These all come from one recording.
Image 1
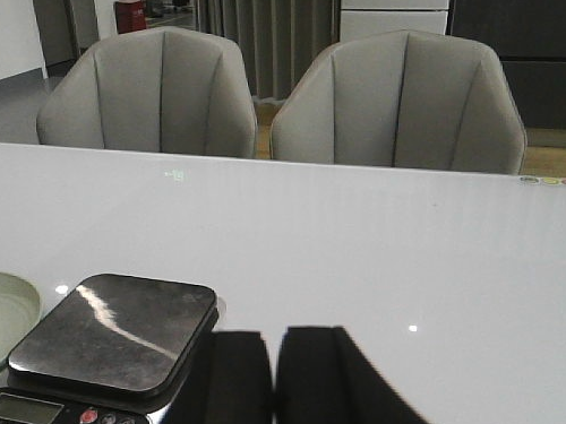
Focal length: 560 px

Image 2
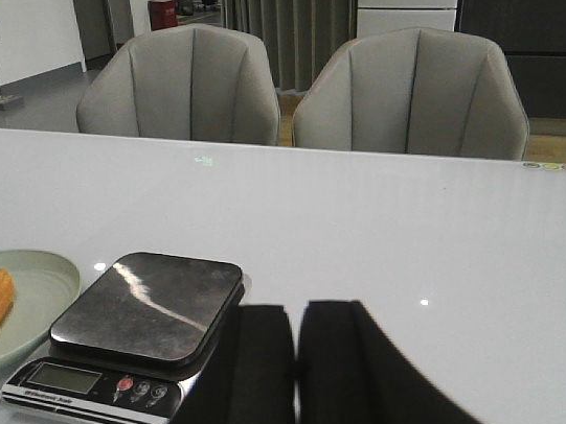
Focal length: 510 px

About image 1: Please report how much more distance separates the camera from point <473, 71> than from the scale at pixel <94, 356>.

0.655 m

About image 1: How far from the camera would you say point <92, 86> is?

1.240 m

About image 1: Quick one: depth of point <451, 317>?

0.553 m

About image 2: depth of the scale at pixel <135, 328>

0.444 m

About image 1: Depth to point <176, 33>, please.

1.253 m

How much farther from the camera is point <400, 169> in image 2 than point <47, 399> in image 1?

0.434 m

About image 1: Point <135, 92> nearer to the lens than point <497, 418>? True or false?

false

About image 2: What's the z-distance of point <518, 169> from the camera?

0.825 m

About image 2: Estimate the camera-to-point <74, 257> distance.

0.621 m

